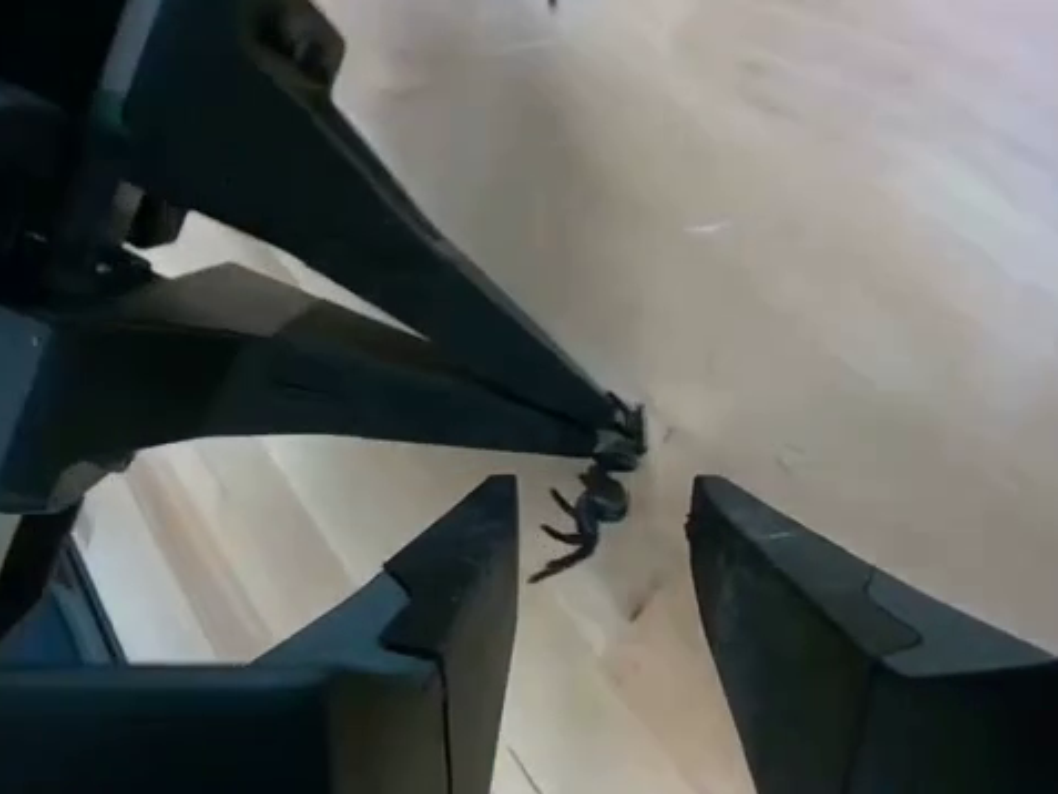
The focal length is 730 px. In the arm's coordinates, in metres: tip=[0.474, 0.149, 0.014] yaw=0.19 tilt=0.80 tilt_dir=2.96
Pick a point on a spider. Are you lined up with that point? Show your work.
Spider: pixel (588, 502)
Where the gripper would land if it went straight down: (669, 508)
Gap right in the picture ≈ -0.016 m
Gap up in the picture ≈ -0.002 m
Picture right, in the arm's axes = (cos(yaw), sin(yaw)) = (cos(0.19), sin(0.19)) = (0.982, 0.189)
Picture up, in the arm's axes = (-sin(yaw), cos(yaw)) = (-0.189, 0.982)
Move = gap right × picture right + gap up × picture up = -0.016 × (0.982, 0.189) + (-0.002) × (-0.189, 0.982) = (-0.015, -0.005) m
New position = tip + move = (0.474, 0.149) + (-0.015, -0.005) = (0.459, 0.144) m
Length of the move = √((-0.015)² + (-0.005)²) = 0.016 m
Lined up (within 0.02 m)? 0.016 < 0.02, so yes
